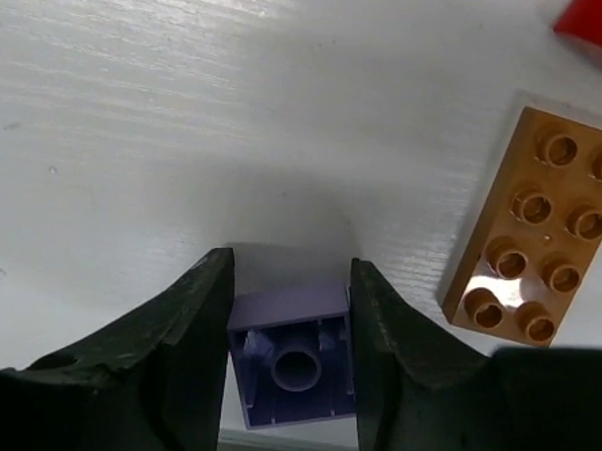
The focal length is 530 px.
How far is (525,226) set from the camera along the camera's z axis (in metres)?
0.14

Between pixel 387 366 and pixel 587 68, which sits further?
pixel 587 68

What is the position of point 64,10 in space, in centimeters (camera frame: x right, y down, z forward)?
(-5.9, -5.4, 13.2)

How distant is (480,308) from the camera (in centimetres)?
14.6

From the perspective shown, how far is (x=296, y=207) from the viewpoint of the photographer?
5.89 inches

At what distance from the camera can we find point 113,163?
0.477 ft

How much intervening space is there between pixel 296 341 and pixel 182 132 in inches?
2.48

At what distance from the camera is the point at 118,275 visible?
6.17 inches

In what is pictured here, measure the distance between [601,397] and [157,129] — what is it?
0.13m

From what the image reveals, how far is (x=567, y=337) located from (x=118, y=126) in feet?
0.48

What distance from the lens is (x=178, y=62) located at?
0.14m

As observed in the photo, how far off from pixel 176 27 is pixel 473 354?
105 mm

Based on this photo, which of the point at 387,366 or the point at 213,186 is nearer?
the point at 387,366

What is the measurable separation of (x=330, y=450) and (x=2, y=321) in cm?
11.1

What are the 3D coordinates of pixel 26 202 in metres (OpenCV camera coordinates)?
(-0.077, -0.007, 0.149)

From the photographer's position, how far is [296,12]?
13.2 cm

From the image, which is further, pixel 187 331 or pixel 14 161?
pixel 14 161

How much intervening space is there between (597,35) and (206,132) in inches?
3.87

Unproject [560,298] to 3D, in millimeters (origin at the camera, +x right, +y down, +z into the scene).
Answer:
(73, 21, 148)

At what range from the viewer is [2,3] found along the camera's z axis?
0.13 m

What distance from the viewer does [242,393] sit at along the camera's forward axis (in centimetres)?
14.1
